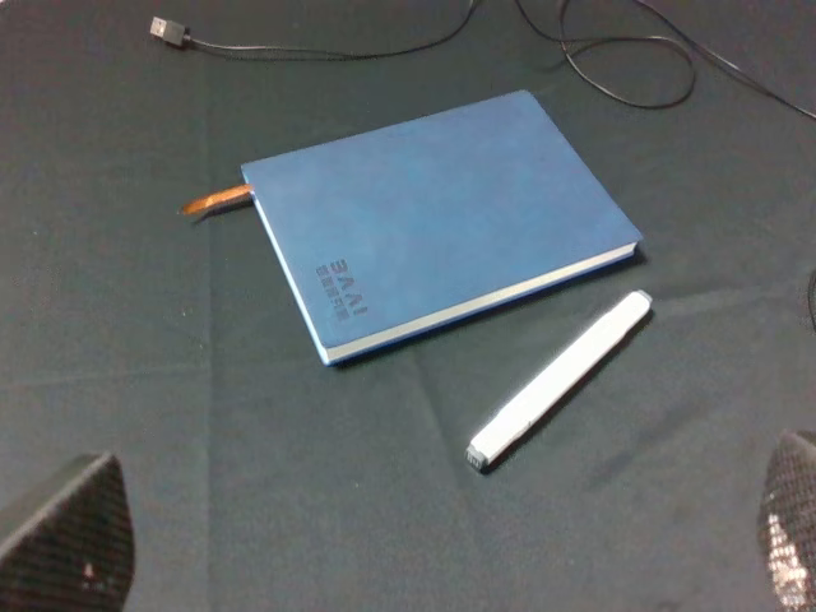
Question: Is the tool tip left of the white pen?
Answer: yes

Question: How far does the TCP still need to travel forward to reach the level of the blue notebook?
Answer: 34.7 centimetres

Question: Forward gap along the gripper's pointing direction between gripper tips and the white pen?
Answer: 27.9 centimetres

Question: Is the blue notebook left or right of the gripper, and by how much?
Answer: 0.3 centimetres to the left

